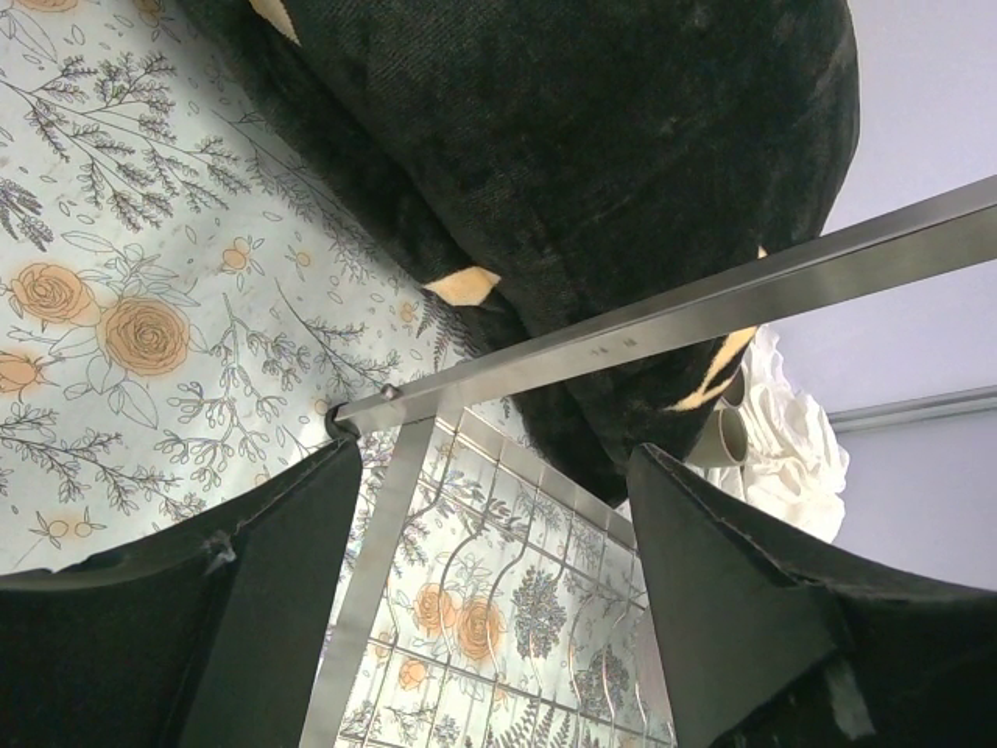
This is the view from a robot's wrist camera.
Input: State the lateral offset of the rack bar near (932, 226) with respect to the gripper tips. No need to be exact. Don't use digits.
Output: right: eleven centimetres
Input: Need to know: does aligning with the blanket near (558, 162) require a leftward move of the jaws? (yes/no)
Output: no
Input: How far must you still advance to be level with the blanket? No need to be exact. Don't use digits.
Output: twenty centimetres
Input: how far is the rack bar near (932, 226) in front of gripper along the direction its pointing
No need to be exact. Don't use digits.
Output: four centimetres
